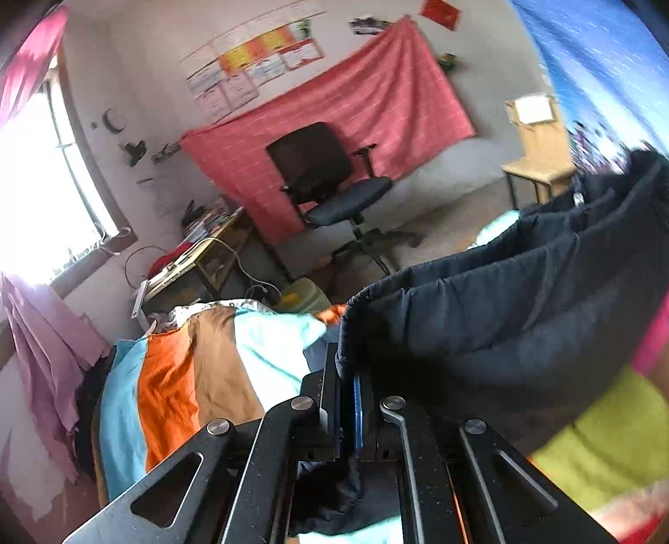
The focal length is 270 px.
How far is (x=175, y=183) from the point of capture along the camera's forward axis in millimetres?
1560

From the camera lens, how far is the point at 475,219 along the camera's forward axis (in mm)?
1579

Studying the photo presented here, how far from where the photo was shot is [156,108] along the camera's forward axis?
1.37 metres

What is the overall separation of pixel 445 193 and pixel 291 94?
1.35 metres

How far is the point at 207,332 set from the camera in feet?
2.04

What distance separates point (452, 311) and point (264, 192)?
174.6 centimetres

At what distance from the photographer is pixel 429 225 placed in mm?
1791

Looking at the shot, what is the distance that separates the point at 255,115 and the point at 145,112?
3.032 ft

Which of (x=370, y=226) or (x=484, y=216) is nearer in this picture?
(x=484, y=216)

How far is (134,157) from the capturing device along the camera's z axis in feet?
3.67

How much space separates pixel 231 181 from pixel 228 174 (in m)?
0.06

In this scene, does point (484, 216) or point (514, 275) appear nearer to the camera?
point (514, 275)

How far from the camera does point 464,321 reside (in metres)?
0.12

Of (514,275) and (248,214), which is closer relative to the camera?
(514,275)

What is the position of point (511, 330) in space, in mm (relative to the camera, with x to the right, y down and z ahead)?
(96, 31, 120)

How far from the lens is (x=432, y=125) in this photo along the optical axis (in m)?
1.68

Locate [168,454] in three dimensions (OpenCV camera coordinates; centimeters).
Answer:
(-33.4, 35.6, 35.8)

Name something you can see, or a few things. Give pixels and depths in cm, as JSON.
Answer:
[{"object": "dark navy quilted puffer jacket", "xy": [513, 311], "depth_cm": 11.8}, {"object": "striped multicoloured bedspread", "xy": [188, 380], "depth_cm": 53.0}]
